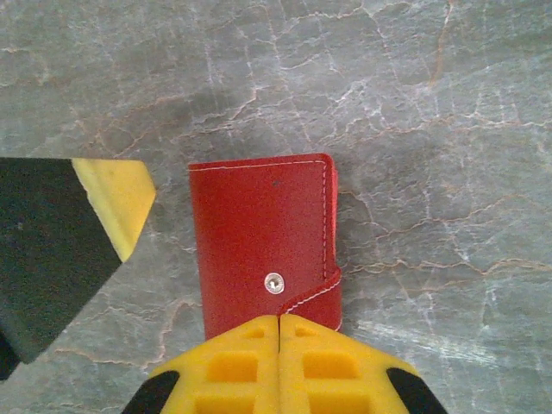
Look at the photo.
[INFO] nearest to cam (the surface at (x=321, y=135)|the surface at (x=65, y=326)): surface at (x=65, y=326)
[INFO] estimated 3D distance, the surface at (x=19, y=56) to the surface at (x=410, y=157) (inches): 9.5
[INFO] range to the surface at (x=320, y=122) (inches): 6.0
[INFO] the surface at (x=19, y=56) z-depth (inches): 8.3
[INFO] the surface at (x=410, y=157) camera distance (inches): 5.6
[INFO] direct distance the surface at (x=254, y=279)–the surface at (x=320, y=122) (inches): 3.0
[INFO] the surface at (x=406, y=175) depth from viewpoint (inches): 5.6
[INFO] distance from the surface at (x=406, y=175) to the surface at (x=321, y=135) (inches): 1.6
